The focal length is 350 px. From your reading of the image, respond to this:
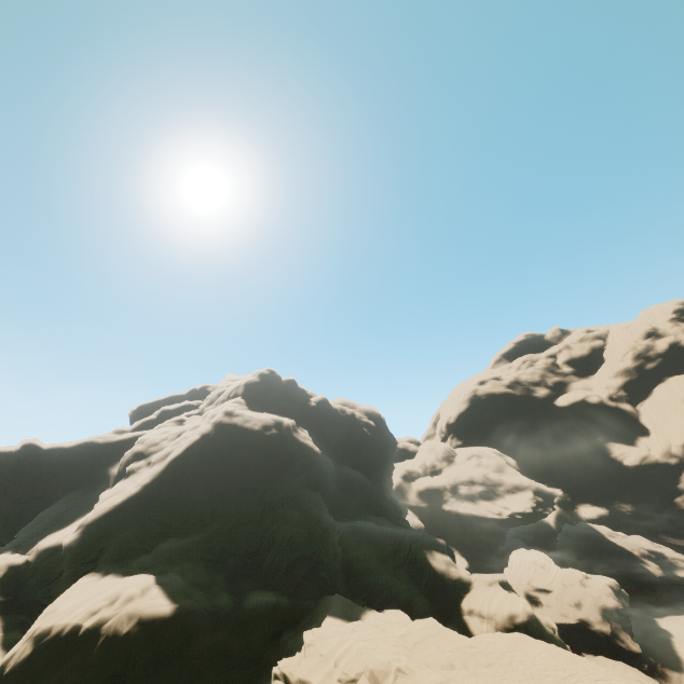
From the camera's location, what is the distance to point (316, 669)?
17649mm

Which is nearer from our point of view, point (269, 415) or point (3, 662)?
point (3, 662)

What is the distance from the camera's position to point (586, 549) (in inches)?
2513

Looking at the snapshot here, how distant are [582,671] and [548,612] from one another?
95.7 ft

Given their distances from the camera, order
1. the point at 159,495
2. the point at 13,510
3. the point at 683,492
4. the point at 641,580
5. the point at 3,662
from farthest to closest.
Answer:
the point at 683,492
the point at 641,580
the point at 13,510
the point at 159,495
the point at 3,662

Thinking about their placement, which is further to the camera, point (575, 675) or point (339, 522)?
point (339, 522)

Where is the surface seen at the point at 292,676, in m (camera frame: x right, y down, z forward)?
(-2.57, 17.61, 17.74)

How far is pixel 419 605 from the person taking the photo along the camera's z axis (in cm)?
3328

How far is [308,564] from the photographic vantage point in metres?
30.7

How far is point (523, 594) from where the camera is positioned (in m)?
46.8

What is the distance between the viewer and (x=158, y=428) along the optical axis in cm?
4722

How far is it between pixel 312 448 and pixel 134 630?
24.5m

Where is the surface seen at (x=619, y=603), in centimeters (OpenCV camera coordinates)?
(3512, 3363, 4327)

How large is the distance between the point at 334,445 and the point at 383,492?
37.2 feet

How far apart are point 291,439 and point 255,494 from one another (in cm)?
752

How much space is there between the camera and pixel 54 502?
41.9 m

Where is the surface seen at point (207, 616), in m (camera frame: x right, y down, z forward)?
(-9.38, 19.39, 23.83)

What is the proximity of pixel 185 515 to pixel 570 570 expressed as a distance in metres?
52.8

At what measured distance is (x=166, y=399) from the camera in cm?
6356

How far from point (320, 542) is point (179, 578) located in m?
12.9

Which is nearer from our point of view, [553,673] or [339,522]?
[553,673]

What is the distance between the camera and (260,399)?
5189 cm

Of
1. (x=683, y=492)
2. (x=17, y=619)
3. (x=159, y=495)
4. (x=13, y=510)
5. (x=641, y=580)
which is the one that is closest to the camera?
(x=17, y=619)
